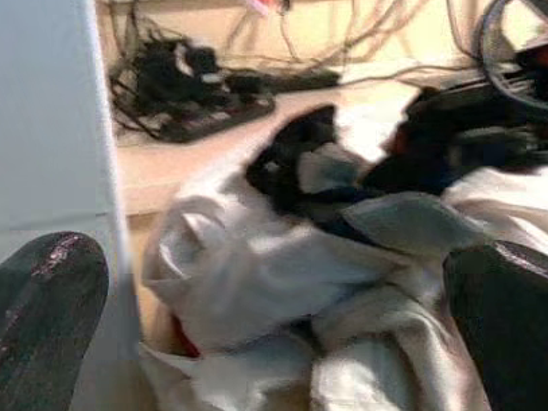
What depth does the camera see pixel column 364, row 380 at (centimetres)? 25.9
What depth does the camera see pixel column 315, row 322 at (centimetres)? 28.1
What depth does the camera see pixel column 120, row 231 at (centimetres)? 36.4
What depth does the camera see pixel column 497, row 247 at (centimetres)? 9.3
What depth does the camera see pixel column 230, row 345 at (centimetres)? 30.1
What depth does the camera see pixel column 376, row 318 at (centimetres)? 26.7
